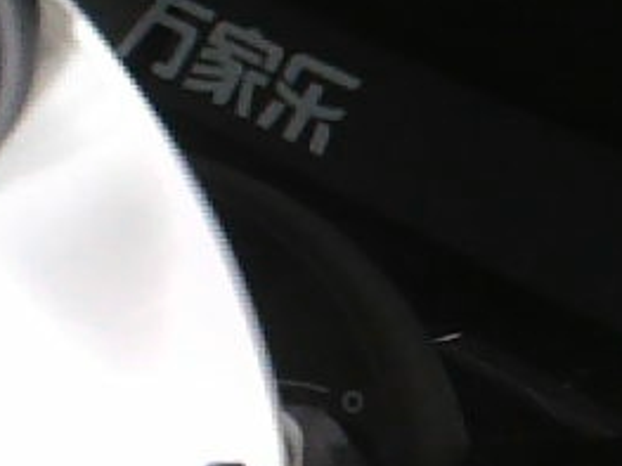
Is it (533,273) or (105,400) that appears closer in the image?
(105,400)

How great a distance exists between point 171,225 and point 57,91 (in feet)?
0.065

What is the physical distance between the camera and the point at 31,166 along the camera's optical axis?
0.446 feet

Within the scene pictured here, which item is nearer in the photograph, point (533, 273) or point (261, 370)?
point (261, 370)

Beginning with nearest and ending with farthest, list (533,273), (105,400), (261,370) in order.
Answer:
(261,370) → (105,400) → (533,273)

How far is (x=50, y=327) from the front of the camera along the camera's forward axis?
143 mm

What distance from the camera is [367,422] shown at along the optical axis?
0.184 metres

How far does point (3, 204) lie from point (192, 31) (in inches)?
2.93

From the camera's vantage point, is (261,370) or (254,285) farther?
(254,285)

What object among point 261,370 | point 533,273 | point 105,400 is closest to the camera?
point 261,370

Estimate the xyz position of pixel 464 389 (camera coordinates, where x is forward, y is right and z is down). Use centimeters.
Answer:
(18.5, 2.4, 2.5)

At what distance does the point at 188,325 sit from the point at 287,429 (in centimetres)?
2.1

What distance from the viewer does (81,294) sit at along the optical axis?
139 mm

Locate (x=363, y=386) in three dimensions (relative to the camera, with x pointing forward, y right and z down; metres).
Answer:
(0.185, 0.008, 0.024)

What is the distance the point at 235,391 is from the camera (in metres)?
0.120

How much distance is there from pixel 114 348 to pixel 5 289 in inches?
0.67

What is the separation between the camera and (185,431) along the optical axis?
134 mm

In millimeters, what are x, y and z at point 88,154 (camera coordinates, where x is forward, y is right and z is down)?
(131, -25, -9)

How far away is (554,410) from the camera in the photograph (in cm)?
18.2

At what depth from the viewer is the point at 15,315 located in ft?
0.475

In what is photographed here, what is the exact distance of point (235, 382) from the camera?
0.120 m

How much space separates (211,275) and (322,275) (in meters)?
0.065
